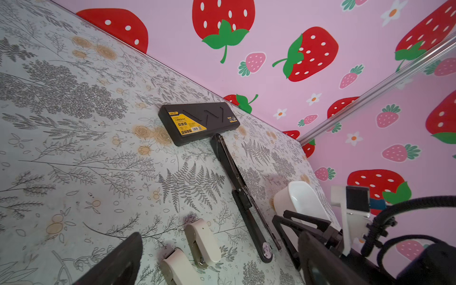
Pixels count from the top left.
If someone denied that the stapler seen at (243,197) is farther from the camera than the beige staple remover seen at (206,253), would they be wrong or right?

wrong

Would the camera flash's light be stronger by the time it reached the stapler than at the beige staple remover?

no

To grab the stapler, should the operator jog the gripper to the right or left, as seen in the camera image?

right

